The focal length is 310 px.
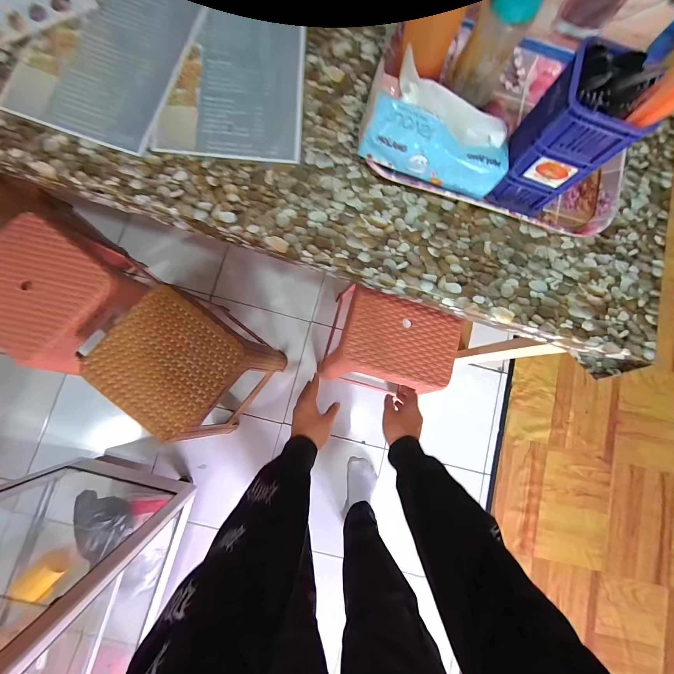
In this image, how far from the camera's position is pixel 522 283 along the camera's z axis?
0.471 metres

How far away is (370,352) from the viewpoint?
75.5cm

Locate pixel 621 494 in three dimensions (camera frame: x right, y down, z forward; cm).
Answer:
(113.9, 62.9, 122.5)

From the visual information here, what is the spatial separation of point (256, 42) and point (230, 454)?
3.783ft

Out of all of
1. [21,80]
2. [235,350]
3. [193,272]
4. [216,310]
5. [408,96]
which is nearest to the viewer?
[408,96]

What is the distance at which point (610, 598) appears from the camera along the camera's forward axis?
117.3 centimetres

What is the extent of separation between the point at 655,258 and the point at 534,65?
14.62 inches

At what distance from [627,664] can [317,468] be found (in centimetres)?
136.5

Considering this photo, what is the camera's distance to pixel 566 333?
0.461 meters

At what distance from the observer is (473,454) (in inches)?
48.54

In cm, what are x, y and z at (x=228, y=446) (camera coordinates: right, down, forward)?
(-40.7, 41.1, 114.4)

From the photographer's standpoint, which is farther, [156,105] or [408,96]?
[156,105]

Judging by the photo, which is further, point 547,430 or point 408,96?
point 547,430

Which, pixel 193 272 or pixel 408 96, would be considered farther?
pixel 193 272

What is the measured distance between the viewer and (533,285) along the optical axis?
47.1 cm

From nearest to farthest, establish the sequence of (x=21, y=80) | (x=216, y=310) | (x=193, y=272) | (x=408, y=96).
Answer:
(x=408, y=96), (x=21, y=80), (x=216, y=310), (x=193, y=272)

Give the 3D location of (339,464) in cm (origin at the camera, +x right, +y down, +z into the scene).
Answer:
(1.1, 48.0, 115.5)

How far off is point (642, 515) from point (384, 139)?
1733mm

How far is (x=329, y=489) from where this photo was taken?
3.745 feet

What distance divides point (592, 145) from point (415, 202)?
0.697 ft

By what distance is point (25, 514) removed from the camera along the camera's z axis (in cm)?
103.9

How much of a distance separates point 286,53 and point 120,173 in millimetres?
321

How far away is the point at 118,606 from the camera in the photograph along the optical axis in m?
0.799
